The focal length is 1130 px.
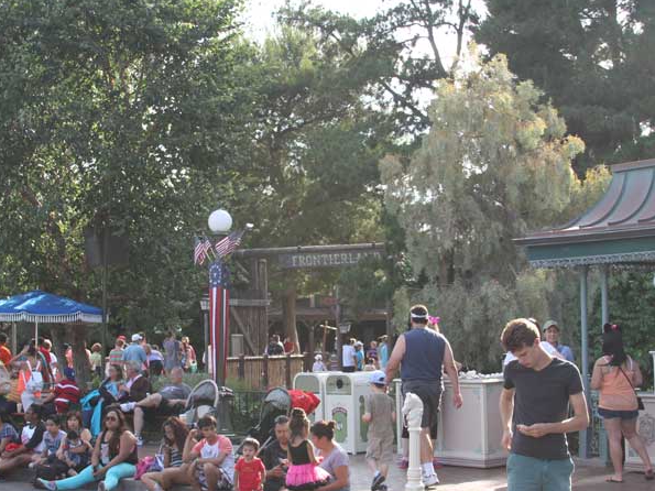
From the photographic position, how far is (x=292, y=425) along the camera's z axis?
11.2 m

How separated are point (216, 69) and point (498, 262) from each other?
8.62 meters

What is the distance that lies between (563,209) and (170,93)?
10.1 metres

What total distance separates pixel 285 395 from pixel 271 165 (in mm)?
30584

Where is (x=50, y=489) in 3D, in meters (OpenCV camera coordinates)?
(-3.58, 3.14, 14.45)

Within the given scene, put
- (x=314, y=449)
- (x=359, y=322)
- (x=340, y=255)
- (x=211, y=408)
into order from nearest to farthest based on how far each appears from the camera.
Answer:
(x=314, y=449), (x=211, y=408), (x=340, y=255), (x=359, y=322)

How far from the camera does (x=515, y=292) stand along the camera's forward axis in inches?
1088

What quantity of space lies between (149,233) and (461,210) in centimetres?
792

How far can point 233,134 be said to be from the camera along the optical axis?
26947mm

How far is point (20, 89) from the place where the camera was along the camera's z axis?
2475cm

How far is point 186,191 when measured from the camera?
26303 millimetres

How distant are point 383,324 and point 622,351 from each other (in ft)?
166

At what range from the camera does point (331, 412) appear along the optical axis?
53.0ft

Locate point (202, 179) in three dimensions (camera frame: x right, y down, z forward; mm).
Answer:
(-2947, -1535, 26665)

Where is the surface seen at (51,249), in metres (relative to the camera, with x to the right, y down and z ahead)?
(-6.71, 0.09, 27.43)

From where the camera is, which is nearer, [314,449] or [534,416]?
[534,416]

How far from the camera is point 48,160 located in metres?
26.4

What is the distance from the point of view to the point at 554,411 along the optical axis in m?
7.05

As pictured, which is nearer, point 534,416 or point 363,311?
point 534,416

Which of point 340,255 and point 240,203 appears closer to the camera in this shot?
point 340,255

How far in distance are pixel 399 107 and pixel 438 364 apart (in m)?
27.1

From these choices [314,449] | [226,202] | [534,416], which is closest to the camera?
[534,416]

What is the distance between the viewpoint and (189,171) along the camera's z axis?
26.5 meters
